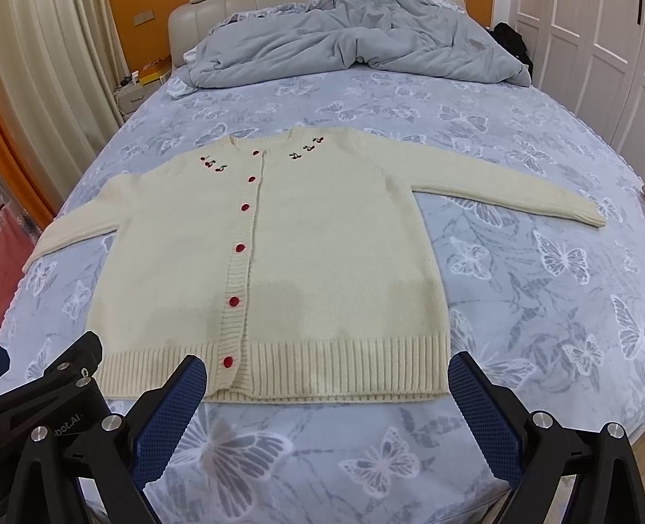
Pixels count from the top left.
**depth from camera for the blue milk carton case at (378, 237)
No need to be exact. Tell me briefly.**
I don't see a blue milk carton case.

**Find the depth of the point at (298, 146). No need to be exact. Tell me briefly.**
I'd estimate 58 centimetres.

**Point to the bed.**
(545, 298)

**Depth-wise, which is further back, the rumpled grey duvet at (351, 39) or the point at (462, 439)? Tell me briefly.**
It would be the rumpled grey duvet at (351, 39).

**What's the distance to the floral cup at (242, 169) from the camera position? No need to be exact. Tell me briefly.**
I can't spot any floral cup.

